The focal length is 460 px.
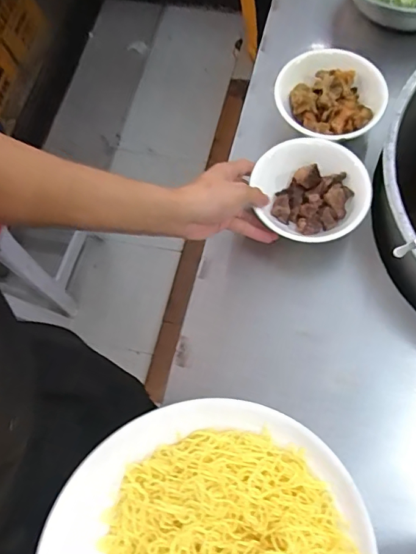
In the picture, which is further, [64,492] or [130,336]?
[130,336]

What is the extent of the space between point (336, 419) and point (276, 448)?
3.74 inches

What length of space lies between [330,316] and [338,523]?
0.236 meters

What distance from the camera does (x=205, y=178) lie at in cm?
50.6

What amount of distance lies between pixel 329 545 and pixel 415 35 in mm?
696

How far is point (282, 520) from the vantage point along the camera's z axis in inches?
14.71

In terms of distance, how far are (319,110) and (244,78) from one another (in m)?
1.566

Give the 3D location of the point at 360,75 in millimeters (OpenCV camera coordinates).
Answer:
(210, -265, 628)

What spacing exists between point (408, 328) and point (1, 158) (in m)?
0.435

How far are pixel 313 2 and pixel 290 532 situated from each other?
28.85 inches

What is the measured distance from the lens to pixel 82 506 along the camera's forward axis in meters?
0.413

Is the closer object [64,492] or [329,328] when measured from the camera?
[64,492]

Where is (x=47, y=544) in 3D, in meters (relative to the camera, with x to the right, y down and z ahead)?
(-0.137, 0.235, 0.396)

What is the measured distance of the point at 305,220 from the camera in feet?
1.808

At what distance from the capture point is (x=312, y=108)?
1.992ft

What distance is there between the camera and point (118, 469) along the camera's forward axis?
0.426 m

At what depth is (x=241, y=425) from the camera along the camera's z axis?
16.43 inches

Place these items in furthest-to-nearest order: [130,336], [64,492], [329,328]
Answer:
[130,336], [329,328], [64,492]

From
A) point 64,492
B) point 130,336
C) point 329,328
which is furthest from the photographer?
point 130,336

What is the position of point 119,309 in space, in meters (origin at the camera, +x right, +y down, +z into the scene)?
(-0.287, 0.130, 1.632)

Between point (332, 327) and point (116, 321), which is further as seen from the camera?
point (116, 321)

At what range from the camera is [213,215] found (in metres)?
0.492

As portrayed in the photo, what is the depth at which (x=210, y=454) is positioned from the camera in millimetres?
408
